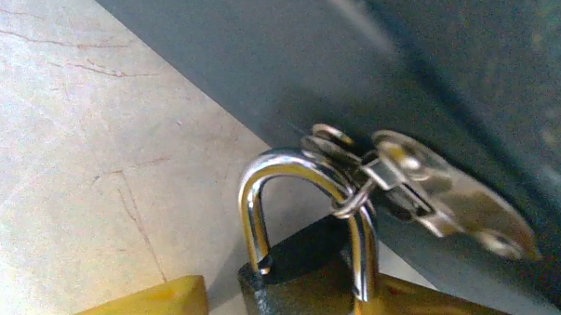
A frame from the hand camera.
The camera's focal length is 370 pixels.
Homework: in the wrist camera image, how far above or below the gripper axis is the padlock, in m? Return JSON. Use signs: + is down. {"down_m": -0.015}
